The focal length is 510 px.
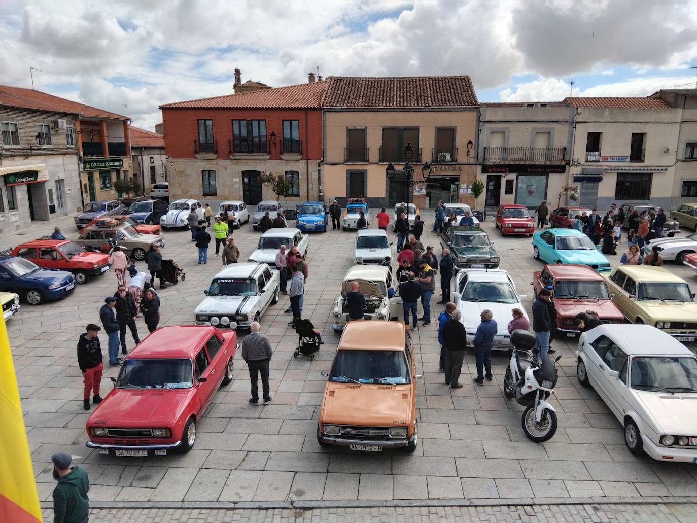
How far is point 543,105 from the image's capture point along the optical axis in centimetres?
3497

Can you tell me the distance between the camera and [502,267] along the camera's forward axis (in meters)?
19.8

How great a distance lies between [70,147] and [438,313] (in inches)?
1127

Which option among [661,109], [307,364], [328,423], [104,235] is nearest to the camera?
[328,423]

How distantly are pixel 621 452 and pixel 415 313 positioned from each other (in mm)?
5675

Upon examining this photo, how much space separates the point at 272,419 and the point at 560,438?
486cm

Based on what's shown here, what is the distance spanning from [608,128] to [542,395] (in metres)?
29.6

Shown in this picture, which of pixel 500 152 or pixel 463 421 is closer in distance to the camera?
pixel 463 421

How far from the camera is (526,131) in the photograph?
32.6 m

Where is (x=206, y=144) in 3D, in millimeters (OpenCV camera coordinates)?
(-9703, -7956, 34750)

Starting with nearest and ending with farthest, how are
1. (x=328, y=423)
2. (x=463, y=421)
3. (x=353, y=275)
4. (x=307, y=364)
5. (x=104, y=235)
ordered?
1. (x=328, y=423)
2. (x=463, y=421)
3. (x=307, y=364)
4. (x=353, y=275)
5. (x=104, y=235)

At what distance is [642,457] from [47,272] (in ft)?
55.8

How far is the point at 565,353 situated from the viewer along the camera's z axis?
11.7 m

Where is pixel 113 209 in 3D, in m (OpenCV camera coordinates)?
(-13.70, -3.01, 29.69)

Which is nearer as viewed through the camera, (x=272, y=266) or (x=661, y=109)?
(x=272, y=266)

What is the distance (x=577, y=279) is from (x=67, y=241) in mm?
17112

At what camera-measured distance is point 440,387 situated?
10102 mm

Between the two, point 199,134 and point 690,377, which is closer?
point 690,377

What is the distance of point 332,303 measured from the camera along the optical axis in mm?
15430

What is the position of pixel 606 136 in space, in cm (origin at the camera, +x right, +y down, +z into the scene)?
(1648, -799, 3250)

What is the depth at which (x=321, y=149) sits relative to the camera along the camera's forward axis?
1334 inches

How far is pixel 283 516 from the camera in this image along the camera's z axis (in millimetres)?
6746

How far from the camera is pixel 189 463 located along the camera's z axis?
25.6ft
